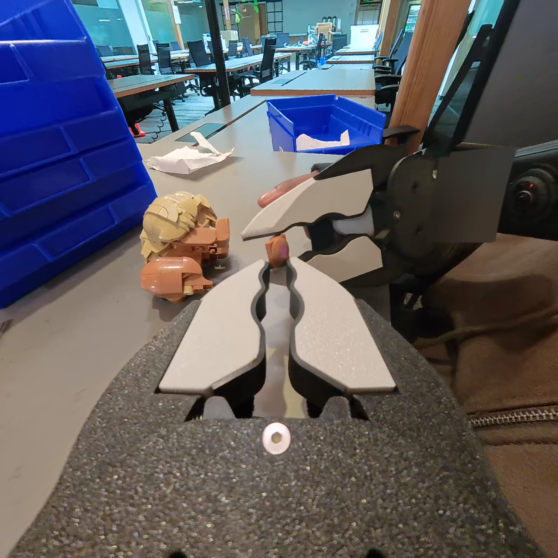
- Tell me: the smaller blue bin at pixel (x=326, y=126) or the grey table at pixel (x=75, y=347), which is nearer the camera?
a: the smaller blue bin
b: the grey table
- b
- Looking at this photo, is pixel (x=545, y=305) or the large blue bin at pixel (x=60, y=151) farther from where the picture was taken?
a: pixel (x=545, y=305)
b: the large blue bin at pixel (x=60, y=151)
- b
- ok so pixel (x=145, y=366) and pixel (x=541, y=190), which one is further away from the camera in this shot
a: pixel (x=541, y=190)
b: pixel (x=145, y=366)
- a
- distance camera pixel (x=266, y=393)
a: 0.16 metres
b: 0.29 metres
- a
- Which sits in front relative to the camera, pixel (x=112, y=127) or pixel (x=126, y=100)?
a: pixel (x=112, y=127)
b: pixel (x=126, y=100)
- a
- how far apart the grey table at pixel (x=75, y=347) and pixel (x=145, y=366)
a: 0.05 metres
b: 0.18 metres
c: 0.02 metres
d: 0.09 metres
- b
